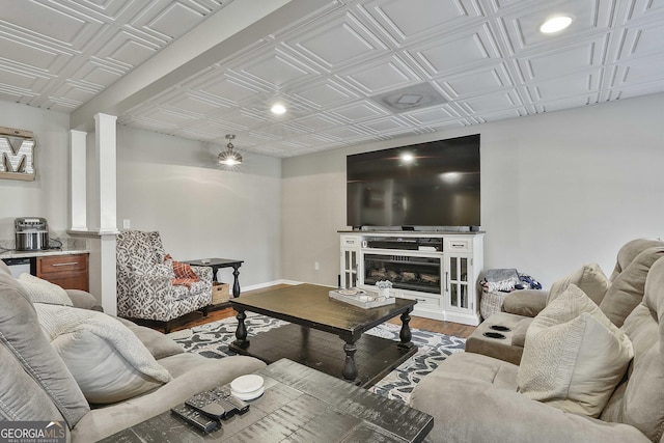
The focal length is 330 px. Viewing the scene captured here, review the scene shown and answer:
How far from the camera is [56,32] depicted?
7.51ft

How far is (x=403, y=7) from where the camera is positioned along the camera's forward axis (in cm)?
201

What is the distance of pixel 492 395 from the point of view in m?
1.07

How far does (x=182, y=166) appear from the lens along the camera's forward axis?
489 cm

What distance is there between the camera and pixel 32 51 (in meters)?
2.52

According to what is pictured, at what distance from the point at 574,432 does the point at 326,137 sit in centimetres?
445

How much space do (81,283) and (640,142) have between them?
6.02 meters

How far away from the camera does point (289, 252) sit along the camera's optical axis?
6.28 m

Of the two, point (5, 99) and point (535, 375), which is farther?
point (5, 99)

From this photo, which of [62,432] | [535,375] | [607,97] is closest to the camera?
[62,432]

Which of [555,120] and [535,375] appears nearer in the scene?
[535,375]

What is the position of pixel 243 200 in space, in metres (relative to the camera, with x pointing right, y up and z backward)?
(-1.53, 0.36, -5.70)

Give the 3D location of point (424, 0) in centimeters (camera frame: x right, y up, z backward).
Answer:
(54, 130, -195)

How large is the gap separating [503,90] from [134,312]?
4414 mm

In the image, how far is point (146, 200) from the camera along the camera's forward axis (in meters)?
4.50

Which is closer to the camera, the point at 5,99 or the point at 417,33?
the point at 417,33

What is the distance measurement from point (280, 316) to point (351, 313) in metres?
0.54

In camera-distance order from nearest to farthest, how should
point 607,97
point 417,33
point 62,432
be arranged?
point 62,432 < point 417,33 < point 607,97

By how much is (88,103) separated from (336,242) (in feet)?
12.4

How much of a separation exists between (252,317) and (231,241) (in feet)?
6.25

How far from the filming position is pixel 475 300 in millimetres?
3934

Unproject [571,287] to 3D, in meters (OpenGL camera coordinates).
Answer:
(1.08, -0.30, -1.50)

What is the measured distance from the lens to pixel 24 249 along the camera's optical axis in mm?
3387
